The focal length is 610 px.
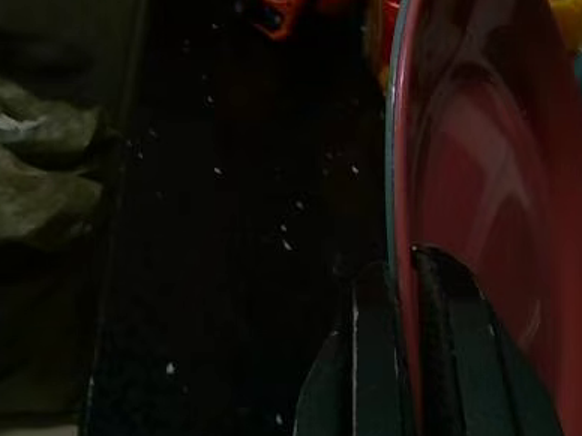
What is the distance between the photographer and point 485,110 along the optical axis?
180 mm

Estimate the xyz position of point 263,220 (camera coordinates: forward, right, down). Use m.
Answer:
(0.292, -0.012, 0.001)

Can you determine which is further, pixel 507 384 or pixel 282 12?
pixel 282 12

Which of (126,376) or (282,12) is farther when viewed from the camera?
(282,12)

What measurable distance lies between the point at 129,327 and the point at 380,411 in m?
0.17

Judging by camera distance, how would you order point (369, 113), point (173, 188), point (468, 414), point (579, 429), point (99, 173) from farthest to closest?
point (99, 173) > point (369, 113) > point (173, 188) > point (579, 429) > point (468, 414)

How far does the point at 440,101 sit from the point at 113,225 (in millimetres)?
154

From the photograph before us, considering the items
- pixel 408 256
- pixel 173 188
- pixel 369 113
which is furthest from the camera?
pixel 369 113

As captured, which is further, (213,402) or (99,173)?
(99,173)

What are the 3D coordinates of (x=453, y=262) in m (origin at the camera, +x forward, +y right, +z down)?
(0.094, 0.026, 0.007)

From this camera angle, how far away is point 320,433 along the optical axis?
2.85 inches

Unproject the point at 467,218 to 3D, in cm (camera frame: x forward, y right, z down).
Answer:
(16.7, 5.0, 0.0)

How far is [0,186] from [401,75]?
785mm

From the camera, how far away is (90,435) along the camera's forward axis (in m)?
0.19

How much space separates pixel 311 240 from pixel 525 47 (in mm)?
142

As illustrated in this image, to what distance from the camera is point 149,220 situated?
0.27 metres

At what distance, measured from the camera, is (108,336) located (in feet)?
0.71

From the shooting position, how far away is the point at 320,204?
318 millimetres

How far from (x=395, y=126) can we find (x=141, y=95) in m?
0.27

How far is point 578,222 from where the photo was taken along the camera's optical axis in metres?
0.21

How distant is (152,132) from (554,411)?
0.898 ft

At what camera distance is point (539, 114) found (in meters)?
0.20

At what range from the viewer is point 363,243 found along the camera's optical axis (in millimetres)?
305
